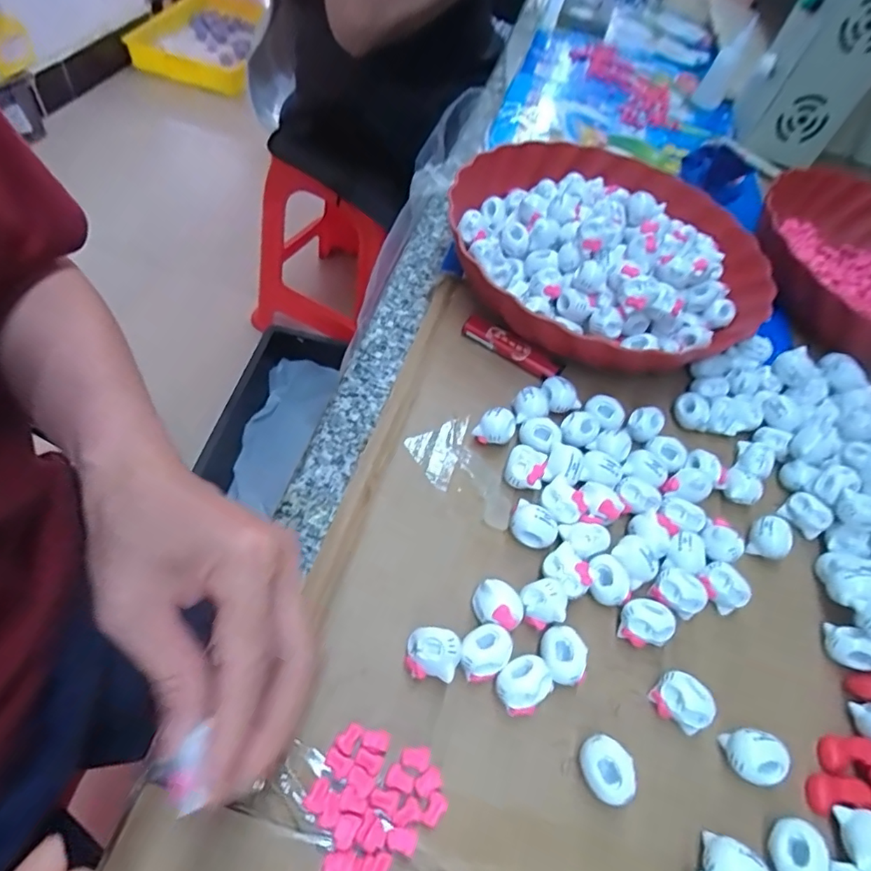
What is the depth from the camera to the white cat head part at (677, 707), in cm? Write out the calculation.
Edge pixels: (657, 681), (711, 724)
Real size parallel to the image plane ≈ 3.3 cm
Size in the image = √((711 - 657)² + (724 - 681)²) = 69 px
Focal length ≈ 540 px
Distance from the camera = focal length · real size / size in the image = 540 · 3.3 / 69 = 25.8 cm
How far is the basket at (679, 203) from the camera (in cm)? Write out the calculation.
Edge pixels: (449, 204), (771, 312)
Real size parallel to the image plane ≈ 26.1 cm
Size in the image = √((771 - 449)² + (312 - 204)²) = 340 px
Distance from the camera = focal length · real size / size in the image = 540 · 26.1 / 340 = 41.5 cm
